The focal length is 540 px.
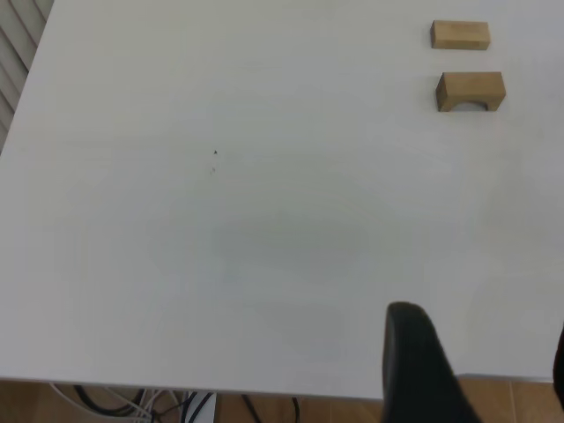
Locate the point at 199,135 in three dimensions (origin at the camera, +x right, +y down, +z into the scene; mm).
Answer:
(-90, -85, 551)

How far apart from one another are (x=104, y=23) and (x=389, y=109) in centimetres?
33.7

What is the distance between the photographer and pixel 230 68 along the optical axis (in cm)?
59.1

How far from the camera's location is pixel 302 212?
1.675ft

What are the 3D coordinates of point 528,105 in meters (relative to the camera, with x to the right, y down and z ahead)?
(0.250, -0.117, 0.566)

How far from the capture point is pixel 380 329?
1.510 ft

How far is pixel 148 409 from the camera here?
1.164m

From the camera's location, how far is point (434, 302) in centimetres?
47.0

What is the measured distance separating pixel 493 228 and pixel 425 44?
23.1 cm

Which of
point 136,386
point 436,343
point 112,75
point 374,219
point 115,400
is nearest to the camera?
point 436,343

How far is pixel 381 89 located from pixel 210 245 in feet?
0.820

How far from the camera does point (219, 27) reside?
2.028ft

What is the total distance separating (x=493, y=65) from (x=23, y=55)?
21.21 inches

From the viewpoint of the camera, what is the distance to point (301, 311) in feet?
1.533

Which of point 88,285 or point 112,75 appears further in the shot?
point 112,75

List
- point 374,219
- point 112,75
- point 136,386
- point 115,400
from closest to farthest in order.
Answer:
point 136,386
point 374,219
point 112,75
point 115,400

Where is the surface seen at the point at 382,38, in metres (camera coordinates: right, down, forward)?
(0.107, -0.202, 0.610)

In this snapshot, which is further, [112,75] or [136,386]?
[112,75]

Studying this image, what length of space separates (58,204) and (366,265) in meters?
0.294

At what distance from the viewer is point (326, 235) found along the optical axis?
1.639 ft

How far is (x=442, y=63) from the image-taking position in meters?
0.594

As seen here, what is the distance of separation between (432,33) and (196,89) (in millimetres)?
269
